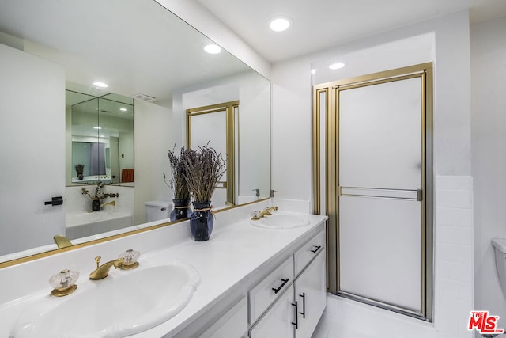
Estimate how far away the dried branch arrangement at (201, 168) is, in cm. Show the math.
Opposite edges: (208, 142), (208, 202)
Real span ≈ 33.7 cm
Span in the image = 202 − 142 = 60 px
Focal length ≈ 230 px
Depth = focal length × real span ÷ span in the image = 230 × 33.7 ÷ 60 = 129.2 cm
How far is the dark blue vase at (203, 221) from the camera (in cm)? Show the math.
Opposite edges: (201, 202), (201, 241)
Real span ≈ 22.4 cm
Span in the image = 241 − 202 = 39 px
Depth = focal length × real span ÷ span in the image = 230 × 22.4 ÷ 39 = 132.1 cm
